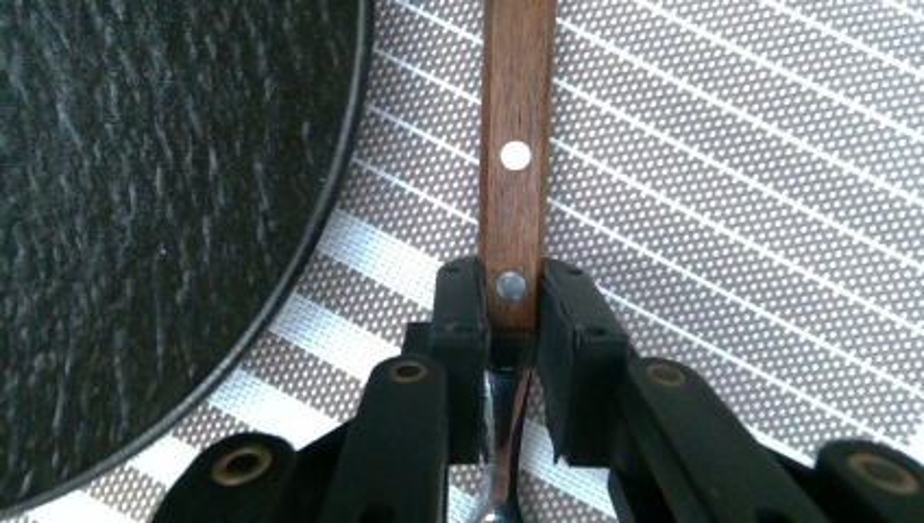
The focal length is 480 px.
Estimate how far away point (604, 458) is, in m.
0.074
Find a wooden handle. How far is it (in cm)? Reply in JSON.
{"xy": [524, 240], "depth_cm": 8.6}
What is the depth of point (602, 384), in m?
0.071
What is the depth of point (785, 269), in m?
0.111
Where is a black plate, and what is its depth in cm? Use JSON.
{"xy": [181, 103], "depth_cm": 10.4}
